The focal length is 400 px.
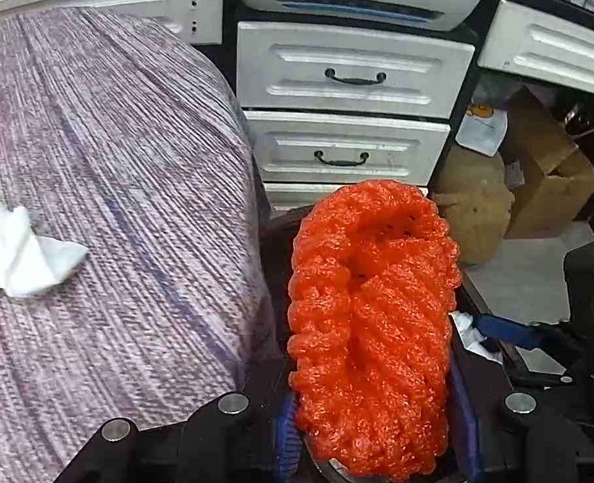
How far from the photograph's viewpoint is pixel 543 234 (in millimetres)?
1111

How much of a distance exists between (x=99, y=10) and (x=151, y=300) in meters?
0.401

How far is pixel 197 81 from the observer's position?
27.2cm

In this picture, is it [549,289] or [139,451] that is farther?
[549,289]

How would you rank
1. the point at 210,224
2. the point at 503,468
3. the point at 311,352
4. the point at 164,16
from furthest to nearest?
the point at 164,16, the point at 210,224, the point at 311,352, the point at 503,468

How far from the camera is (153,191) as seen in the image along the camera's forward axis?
20.3 cm

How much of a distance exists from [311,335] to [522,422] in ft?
0.159

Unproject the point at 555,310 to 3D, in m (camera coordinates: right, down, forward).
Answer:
(0.720, 0.207, 0.958)

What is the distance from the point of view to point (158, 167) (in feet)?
0.706

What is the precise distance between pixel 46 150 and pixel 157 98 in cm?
8.6

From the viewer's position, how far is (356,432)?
84mm

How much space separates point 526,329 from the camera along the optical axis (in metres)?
0.254

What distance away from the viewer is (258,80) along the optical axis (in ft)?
2.243

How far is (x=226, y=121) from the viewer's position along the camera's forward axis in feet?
0.796

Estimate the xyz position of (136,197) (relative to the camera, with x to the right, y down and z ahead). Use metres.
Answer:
(-0.085, -0.022, 0.200)

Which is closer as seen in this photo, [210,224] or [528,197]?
[210,224]

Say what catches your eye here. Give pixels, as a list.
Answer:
- orange foam net (374, 331)

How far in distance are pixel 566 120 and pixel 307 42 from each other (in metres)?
0.926
